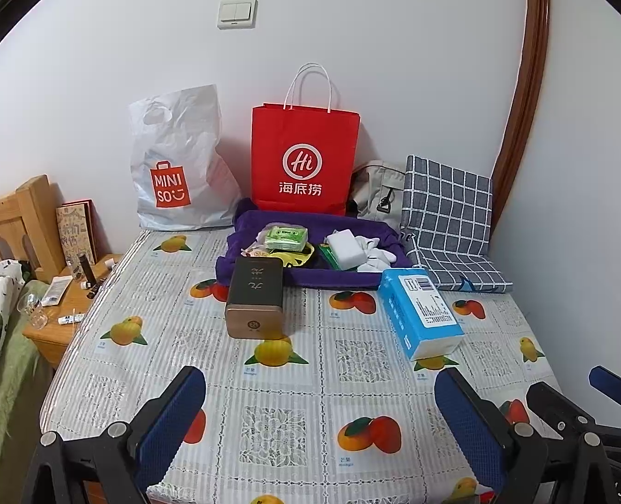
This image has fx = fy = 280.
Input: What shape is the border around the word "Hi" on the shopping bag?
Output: A circle
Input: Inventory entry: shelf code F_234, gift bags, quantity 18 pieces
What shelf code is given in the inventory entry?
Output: F_234
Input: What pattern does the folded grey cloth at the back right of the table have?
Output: It has a grid of thin white lines on a dark grey background.
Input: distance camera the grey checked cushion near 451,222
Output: Looks like 0.629 m.
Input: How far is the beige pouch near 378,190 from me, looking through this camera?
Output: That's 0.668 m.
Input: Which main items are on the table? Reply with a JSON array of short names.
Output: ["white plastic bag", "red paper bag", "purple tray", "dark brown box", "blue and white box", "beige bag", "checked cloth"]
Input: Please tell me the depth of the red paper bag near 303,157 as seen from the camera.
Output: Roughly 0.602 m.
